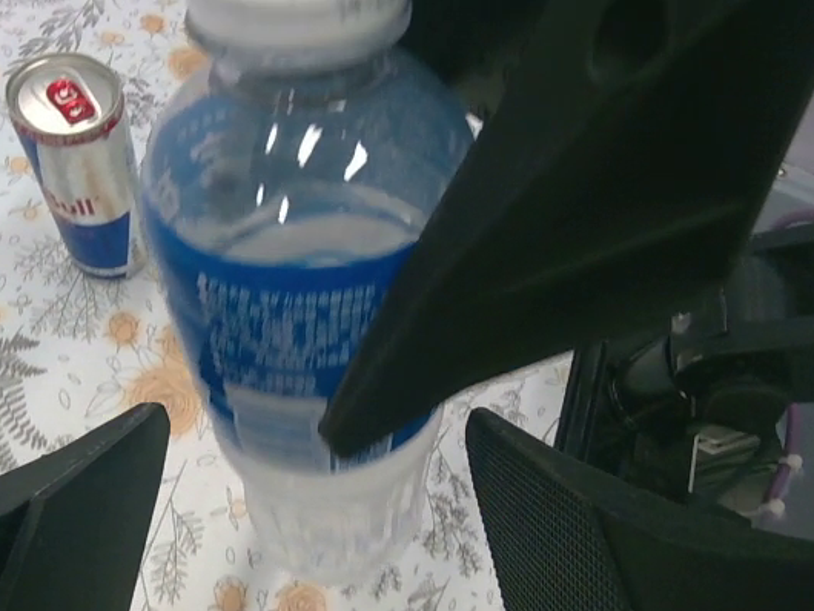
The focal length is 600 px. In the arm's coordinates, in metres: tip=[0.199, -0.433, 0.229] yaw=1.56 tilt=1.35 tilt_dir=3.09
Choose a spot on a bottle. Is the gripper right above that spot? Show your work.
Bottle: at (301, 163)
Where the gripper would land: (312, 419)
Gap right in the image ≈ -0.013 m
Gap up in the image ≈ 0.013 m
Image right, in the arm's axes = (cos(yaw), sin(yaw)) = (cos(1.56), sin(1.56)) = (0.011, 1.000)
Image up, in the arm's axes = (-sin(yaw), cos(yaw)) = (-1.000, 0.011)
Move = gap right × image right + gap up × image up = -0.013 × (0.011, 1.000) + 0.013 × (-1.000, 0.011) = (-0.013, -0.013) m
Goal = tip + move = (0.199, -0.433) + (-0.013, -0.013) = (0.186, -0.446) m
Length of the move = √((-0.013)² + (-0.013)²) = 0.018 m
Lined up (within 0.02 m)? 0.018 < 0.02, so yes
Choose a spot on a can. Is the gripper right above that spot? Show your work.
Can: at (65, 99)
Where the gripper would land: (312, 419)
Gap right in the image ≈ -0.106 m
Gap up in the image ≈ 0.174 m
Image right, in the arm's axes = (cos(yaw), sin(yaw)) = (cos(1.56), sin(1.56)) = (0.011, 1.000)
Image up, in the arm's axes = (-sin(yaw), cos(yaw)) = (-1.000, 0.011)
Move = gap right × image right + gap up × image up = -0.106 × (0.011, 1.000) + 0.174 × (-1.000, 0.011) = (-0.175, -0.104) m
Goal = tip + move = (0.199, -0.433) + (-0.175, -0.104) = (0.024, -0.537) m
Length of the move = √((-0.175)² + (-0.104)²) = 0.204 m
Lined up (within 0.02 m)? 0.204 ≥ 0.02, so no
